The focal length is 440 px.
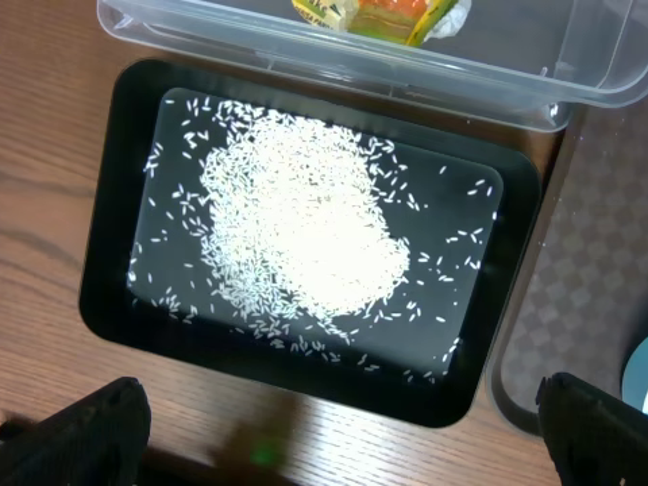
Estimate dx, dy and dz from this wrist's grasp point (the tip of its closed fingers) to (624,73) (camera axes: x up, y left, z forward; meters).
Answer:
(0.113, -0.137, 0.102)

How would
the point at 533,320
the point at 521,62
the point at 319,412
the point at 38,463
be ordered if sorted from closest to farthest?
the point at 38,463 → the point at 521,62 → the point at 533,320 → the point at 319,412

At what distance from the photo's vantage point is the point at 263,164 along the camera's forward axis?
0.311m

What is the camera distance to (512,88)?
20.8 centimetres

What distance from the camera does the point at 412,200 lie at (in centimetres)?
30.4

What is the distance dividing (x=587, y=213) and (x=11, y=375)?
45.5 cm

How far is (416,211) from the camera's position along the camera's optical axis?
0.305 meters

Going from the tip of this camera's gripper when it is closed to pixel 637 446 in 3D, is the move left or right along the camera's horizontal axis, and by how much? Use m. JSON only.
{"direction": "right", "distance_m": 0.045}

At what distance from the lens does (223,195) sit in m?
0.317

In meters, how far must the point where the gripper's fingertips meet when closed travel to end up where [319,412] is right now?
0.256

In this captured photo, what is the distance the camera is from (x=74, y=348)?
0.347 meters

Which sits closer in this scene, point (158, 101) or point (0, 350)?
point (158, 101)

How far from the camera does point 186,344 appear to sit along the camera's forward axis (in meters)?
0.328

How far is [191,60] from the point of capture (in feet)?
1.007

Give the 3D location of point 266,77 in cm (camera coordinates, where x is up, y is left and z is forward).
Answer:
(11.4, 3.9, 30.3)

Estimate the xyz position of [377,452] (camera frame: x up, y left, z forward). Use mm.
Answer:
(-161, -41, 333)

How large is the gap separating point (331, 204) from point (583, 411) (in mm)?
243

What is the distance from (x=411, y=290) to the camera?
313 millimetres

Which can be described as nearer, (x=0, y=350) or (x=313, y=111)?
(x=313, y=111)

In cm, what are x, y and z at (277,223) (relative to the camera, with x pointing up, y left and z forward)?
(1.4, 3.3, 31.6)

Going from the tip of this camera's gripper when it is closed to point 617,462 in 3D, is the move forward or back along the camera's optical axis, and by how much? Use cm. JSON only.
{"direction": "back", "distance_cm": 2.6}

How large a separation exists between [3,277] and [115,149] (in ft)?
0.492

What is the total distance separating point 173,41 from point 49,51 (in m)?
0.094

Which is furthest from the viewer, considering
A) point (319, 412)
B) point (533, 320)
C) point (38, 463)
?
point (319, 412)

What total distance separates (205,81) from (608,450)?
0.305 metres

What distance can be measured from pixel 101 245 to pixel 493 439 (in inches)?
12.51

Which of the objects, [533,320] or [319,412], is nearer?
[533,320]
